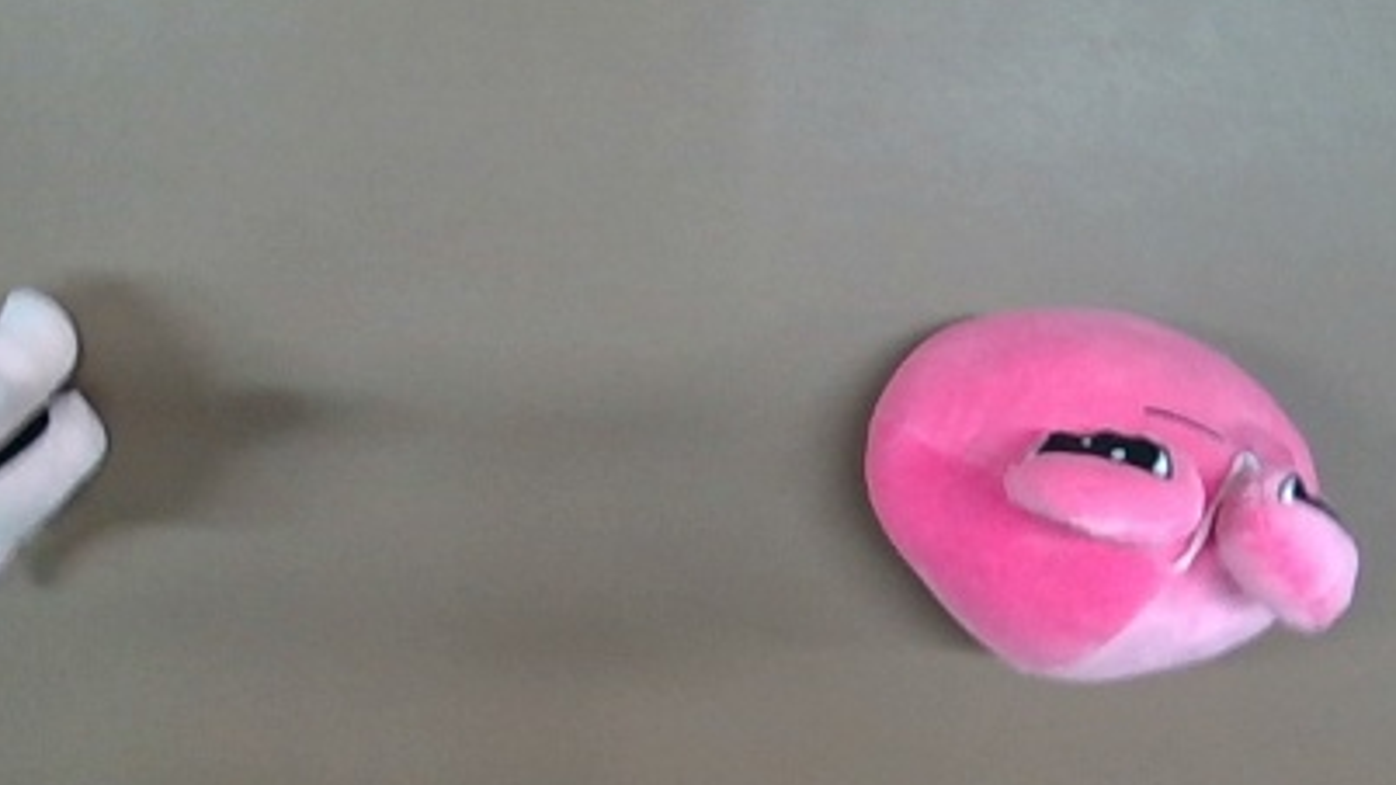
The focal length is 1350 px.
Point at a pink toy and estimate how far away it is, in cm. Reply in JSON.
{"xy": [1095, 491], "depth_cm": 43.7}
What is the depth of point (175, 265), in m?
0.639
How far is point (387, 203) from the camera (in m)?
0.623
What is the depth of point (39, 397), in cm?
61.9
